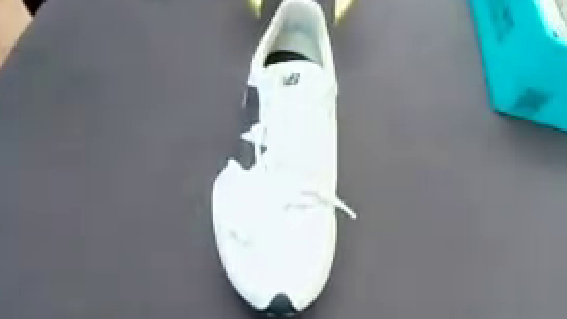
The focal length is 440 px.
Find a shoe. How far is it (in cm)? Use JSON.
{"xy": [276, 201], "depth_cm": 33.9}
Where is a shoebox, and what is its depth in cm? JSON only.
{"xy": [547, 81], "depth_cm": 47.1}
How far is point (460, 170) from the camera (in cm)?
47.6
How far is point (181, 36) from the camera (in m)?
0.51
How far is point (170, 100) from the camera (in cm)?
45.6
